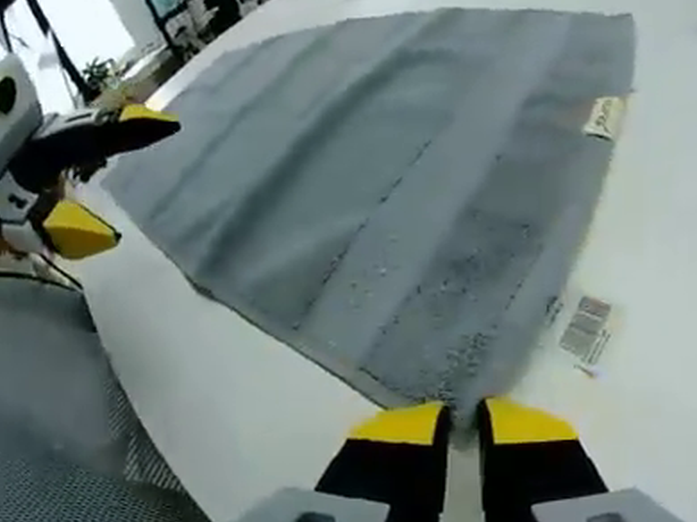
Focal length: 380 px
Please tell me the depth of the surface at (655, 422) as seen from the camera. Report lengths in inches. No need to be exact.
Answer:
3 in.
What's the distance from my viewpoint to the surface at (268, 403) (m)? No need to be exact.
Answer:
0.17 m.
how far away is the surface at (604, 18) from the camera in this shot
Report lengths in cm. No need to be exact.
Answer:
21 cm.
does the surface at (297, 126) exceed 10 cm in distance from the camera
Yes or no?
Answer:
Yes.
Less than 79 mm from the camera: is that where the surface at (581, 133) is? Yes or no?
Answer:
No.
